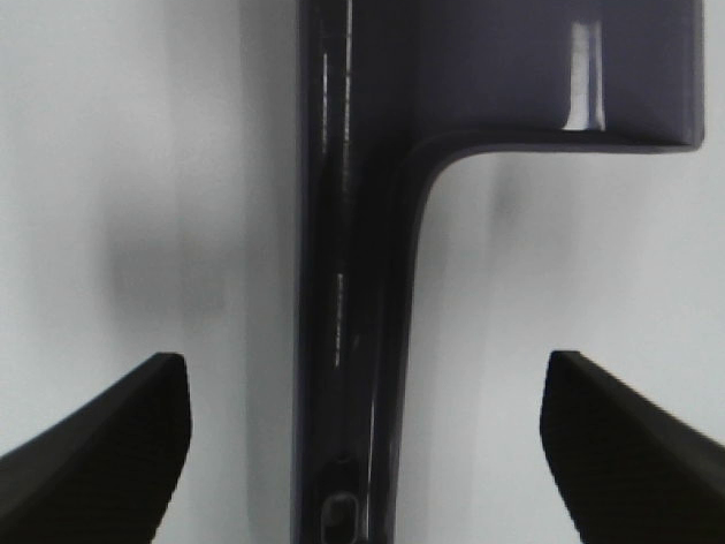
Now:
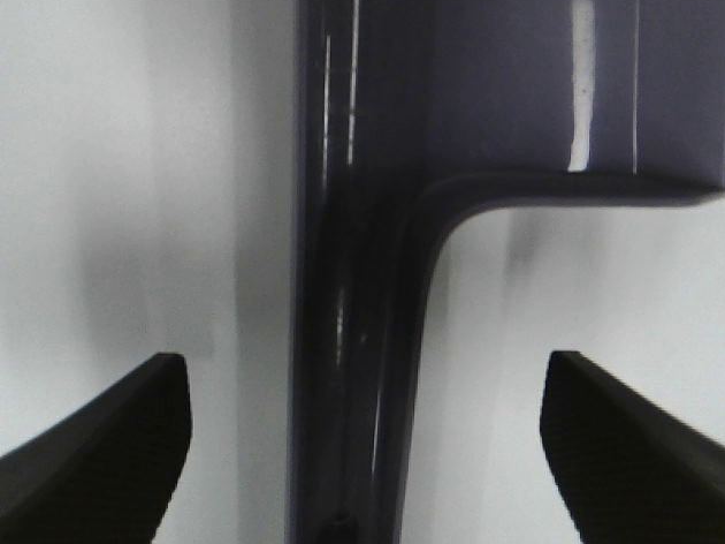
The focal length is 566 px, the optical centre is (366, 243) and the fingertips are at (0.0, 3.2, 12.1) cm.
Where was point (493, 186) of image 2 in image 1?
[475, 136]
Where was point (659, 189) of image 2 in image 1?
[632, 144]
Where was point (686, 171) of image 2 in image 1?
[651, 127]
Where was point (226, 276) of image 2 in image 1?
[236, 252]
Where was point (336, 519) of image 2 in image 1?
[339, 458]
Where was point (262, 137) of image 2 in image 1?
[267, 109]
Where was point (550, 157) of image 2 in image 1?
[528, 115]
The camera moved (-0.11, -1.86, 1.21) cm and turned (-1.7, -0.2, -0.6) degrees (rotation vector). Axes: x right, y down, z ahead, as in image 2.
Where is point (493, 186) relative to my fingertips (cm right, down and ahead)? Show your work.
Match in image 1: (475, 136)
Lens distortion: small
With the camera's turn undone = (475, 136) rotated by (1.7, 0.2, 0.6) degrees = (479, 120)
Disparity in y = 120 - 186 = -66 px
Pixels from centre = 120 - 243 = -123 px
Depth = (focal length * move down - pixels from centre * move ahead) / disparity = (566 * (-1.86) - (-123) * 1.21) / (-66) = (-1052.76 - (-148.83)) / (-66) = -903.93 / (-66) = 13.7 cm
Right of the camera = (x - centre x) * depth / focal length = (493 - 366) * 13.7 / 566 = 3.1 cm
Down from the camera = (y - centre y) * depth / focal length = (186 - 243) * 13.7 / 566 = -1.4 cm
Offset = (right, down, depth) - fingertips = (3.1, -1.4, 13.7) - (0.0, 3.2, 12.1) = (3.1, -4.6, 1.6) cm
Between the fingers? no
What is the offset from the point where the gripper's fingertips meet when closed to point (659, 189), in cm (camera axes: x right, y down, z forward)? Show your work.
Match in image 1: (632, 144)
Lens distortion: small
With the camera's turn undone = (632, 144) rotated by (1.7, 0.2, 0.6) degrees = (637, 129)
Disparity in y = 129 - 189 = -60 px
Pixels from centre = 129 - 243 = -114 px
Depth = (focal length * move down - pixels from centre * move ahead) / disparity = (566 * (-1.86) - (-114) * 1.21) / (-60) = (-1052.76 - (-137.94)) / (-60) = -914.82 / (-60) = 15.2 cm
Right of the camera = (x - centre x) * depth / focal length = (659 - 366) * 15.2 / 566 = 7.9 cm
Down from the camera = (y - centre y) * depth / focal length = (189 - 243) * 15.2 / 566 = -1.5 cm
Offset = (right, down, depth) - fingertips = (7.9, -1.5, 15.2) - (0.0, 3.2, 12.1) = (7.9, -4.7, 3.1) cm
Between the fingers? no
